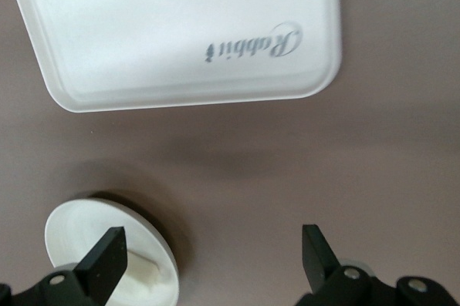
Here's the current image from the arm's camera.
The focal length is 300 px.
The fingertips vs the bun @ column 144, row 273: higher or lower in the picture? In the picture, the fingertips appear higher than the bun @ column 144, row 273.
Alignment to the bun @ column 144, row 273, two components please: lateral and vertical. The horizontal and vertical correction to target the bun @ column 144, row 273 is 102 mm left and 158 mm down.
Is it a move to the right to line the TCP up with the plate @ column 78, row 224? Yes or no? No.
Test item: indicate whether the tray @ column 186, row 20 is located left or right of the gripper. From the hand's current position, the tray @ column 186, row 20 is to the left.
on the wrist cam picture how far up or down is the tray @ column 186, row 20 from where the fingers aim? For the arm to point straight at the tray @ column 186, row 20, its up/down shift in the gripper's own frame is 138 mm up.
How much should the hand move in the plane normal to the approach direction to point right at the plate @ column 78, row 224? To line the gripper up with the plate @ column 78, row 224 in its own frame, it should move 192 mm left and 101 mm down.
